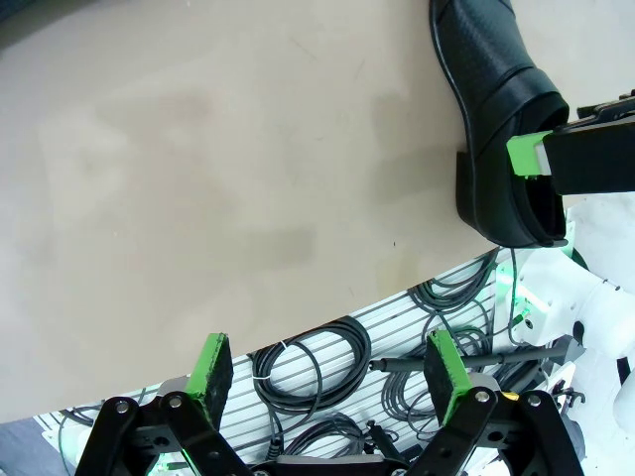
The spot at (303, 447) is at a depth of 52.9 centimetres.
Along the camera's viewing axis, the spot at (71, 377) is 25.7 centimetres out.
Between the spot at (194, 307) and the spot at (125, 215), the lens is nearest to the spot at (125, 215).
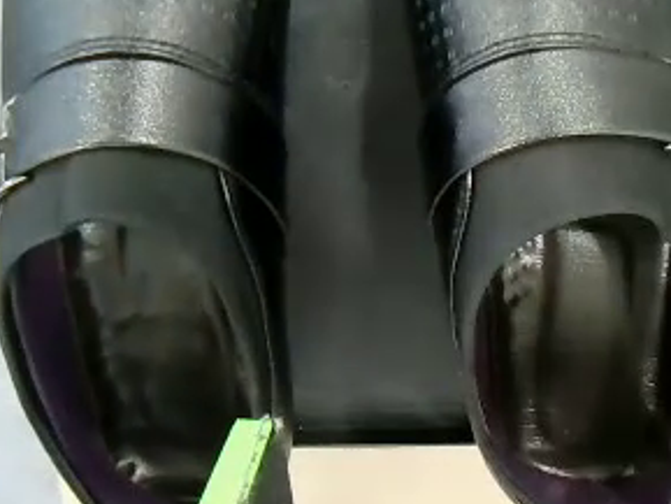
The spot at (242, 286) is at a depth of 19.1 centimetres.
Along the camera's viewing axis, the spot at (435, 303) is 28.5 centimetres out.
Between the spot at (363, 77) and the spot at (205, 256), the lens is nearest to the spot at (205, 256).
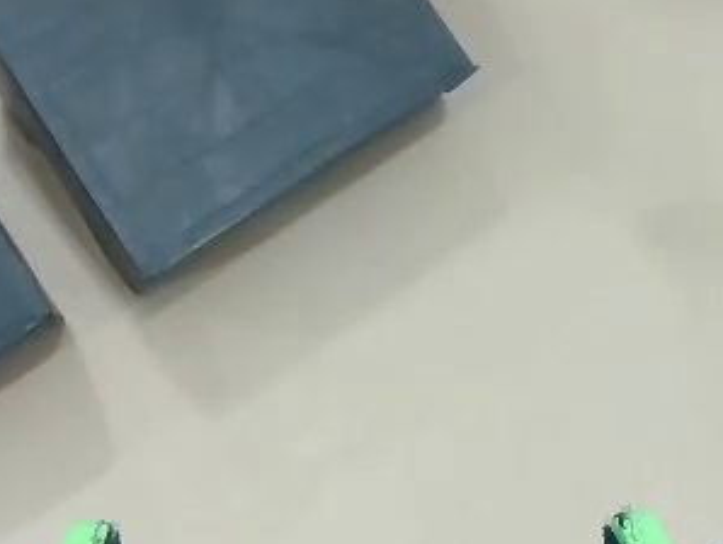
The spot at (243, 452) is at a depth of 45.5 centimetres.
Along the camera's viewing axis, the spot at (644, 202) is 52.9 centimetres out.
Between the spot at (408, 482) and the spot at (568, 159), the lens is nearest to the spot at (408, 482).
